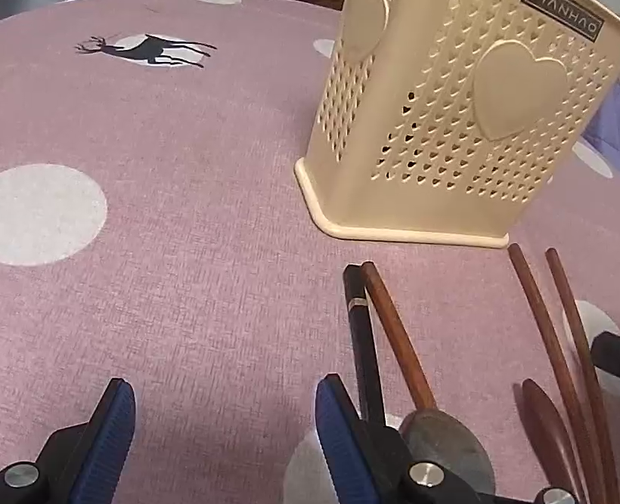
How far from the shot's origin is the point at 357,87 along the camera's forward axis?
194 millimetres

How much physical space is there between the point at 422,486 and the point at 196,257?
149 mm

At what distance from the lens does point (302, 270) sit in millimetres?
212

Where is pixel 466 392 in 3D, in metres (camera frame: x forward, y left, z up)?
(0.191, -0.071, -0.060)

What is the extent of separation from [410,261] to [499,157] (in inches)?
2.85

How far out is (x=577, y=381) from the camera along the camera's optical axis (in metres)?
0.217

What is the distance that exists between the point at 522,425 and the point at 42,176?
10.25 inches

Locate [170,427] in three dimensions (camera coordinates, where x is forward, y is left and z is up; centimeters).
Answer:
(14.2, 4.5, -5.9)

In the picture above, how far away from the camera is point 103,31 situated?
343 millimetres

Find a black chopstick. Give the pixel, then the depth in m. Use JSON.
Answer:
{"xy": [367, 358], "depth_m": 0.181}

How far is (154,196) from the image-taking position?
216mm

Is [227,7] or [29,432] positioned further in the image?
[227,7]

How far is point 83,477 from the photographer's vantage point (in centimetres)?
6.5

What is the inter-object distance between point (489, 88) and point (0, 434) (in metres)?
0.231

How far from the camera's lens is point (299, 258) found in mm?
215

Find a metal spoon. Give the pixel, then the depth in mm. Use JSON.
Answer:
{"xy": [447, 443], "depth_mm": 154}

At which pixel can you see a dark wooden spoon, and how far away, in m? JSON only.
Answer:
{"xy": [547, 434], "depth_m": 0.175}

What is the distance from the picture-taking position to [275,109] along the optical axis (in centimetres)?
31.3

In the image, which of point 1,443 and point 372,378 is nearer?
point 1,443

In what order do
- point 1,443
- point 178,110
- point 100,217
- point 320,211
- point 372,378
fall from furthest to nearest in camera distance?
point 178,110
point 320,211
point 100,217
point 372,378
point 1,443
